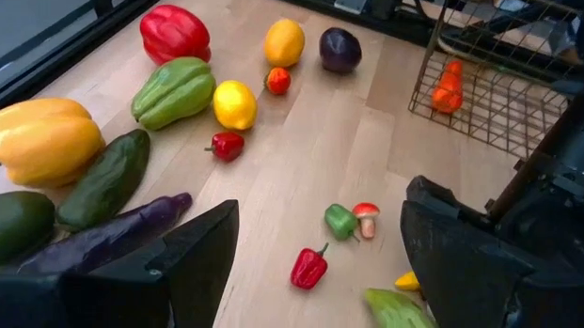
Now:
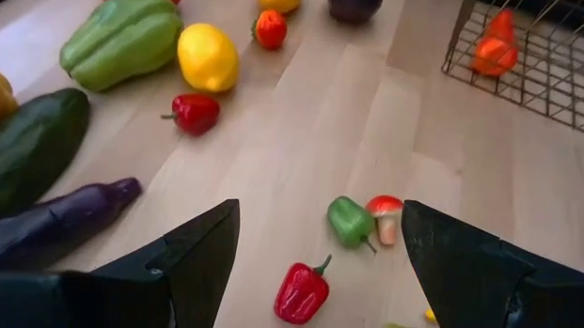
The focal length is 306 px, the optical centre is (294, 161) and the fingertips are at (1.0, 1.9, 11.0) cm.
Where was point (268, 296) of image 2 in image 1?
[285, 272]
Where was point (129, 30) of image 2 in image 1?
[181, 88]
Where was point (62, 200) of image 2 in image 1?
[146, 207]
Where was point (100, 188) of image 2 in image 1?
[167, 199]
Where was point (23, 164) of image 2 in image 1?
[116, 184]
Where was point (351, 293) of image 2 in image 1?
[343, 270]
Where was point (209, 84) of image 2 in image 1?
[237, 125]
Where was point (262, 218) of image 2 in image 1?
[278, 220]
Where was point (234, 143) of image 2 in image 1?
[255, 167]
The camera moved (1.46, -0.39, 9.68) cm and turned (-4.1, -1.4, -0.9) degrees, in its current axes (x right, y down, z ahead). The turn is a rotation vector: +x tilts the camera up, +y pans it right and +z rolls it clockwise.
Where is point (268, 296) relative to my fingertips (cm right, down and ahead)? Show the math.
Same point in image 1: (285, 272)
Lens distortion: small
Corrected for the turn = (285, 272) rotated by (4.1, 1.4, 0.9) degrees = (291, 248)
Shift in y = 248 - 296 = -48 px
Pixels from centre = 248 - 161 = 87 px
Depth = (focal length * move down - pixels from centre * move ahead) / shift = (306 * (-0.39) - 87 * 9.68) / (-48) = (-119.34 - 842.16) / (-48) = -961.5 / (-48) = 20.0 cm
Right of the camera = (x - centre x) * depth / focal length = (268 - 294) * 20.0 / 306 = -1.7 cm
Down from the camera = (y - centre y) * depth / focal length = (296 - 161) * 20.0 / 306 = 8.8 cm
From the fingertips = (right, down, depth) - fingertips = (-1.7, 8.8, 20.0) - (1.0, 1.9, 11.0) = (-2.7, 6.9, 9.0) cm
Between the fingers? no
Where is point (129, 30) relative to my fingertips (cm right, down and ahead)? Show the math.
Same point in image 1: (181, 88)
Lens distortion: small
Corrected for the turn = (181, 88) rotated by (4.1, 1.4, 0.9) degrees = (189, 63)
Shift in x = 189 - 129 = 60 px
Pixels from centre = 189 - 294 = -105 px
Depth = (focal length * move right - pixels from centre * move ahead) / shift = (306 * 1.46 - (-105) * 9.68) / 60 = (446.76 - (-1016.4)) / 60 = 1463.16 / 60 = 24.4 cm
Right of the camera ~ -13.3 cm
Down from the camera ~ -10.7 cm
From the fingertips = (right, down, depth) - fingertips = (-13.3, -10.7, 24.4) - (1.0, 1.9, 11.0) = (-14.3, -12.6, 13.4) cm
Between the fingers? no
